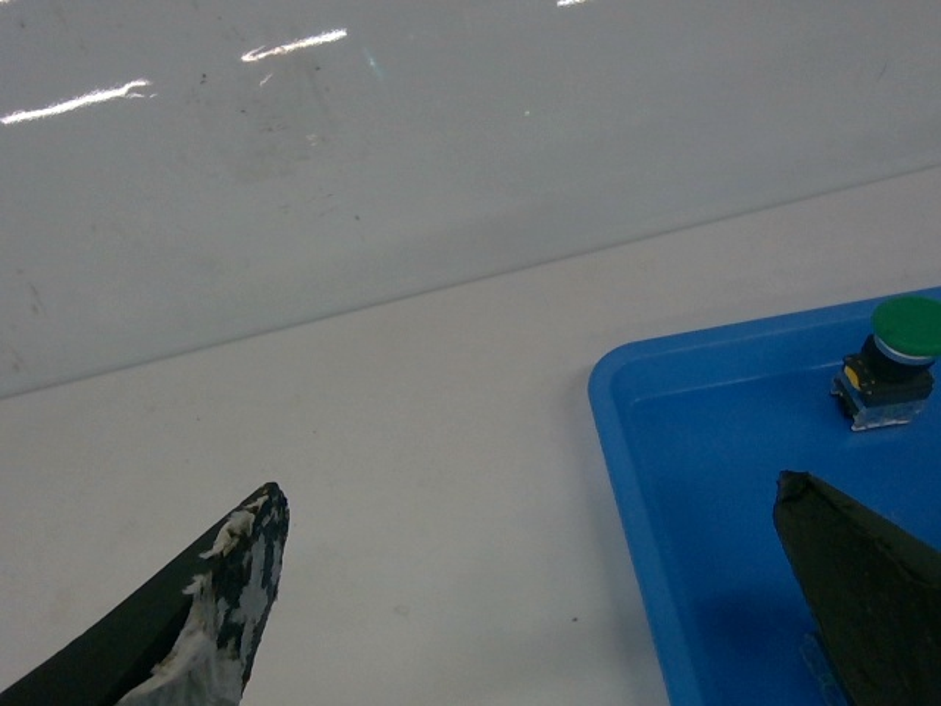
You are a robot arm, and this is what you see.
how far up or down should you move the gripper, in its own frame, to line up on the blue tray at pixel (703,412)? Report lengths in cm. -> Down 13.6cm.
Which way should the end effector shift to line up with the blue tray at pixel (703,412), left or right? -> Right.
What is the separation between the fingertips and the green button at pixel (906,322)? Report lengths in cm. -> 27.6cm.
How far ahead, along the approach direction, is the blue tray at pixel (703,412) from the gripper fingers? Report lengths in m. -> 0.222m.
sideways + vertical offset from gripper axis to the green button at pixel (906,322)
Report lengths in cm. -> Right 19.8cm / down 5.6cm.
